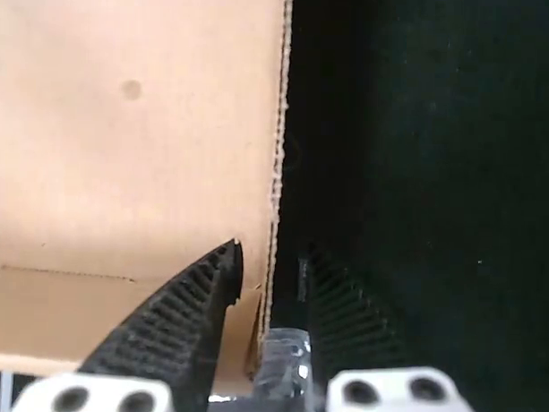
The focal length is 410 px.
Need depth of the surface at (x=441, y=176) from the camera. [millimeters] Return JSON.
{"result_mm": 145}
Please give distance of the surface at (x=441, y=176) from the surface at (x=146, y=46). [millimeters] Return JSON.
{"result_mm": 121}
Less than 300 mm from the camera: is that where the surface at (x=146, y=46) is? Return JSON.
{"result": true}
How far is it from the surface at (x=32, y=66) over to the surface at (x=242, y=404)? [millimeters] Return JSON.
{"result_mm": 157}
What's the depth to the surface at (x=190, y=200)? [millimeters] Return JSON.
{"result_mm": 169}
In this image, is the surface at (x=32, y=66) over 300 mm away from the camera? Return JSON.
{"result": false}
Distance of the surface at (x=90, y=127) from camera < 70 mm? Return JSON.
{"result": false}
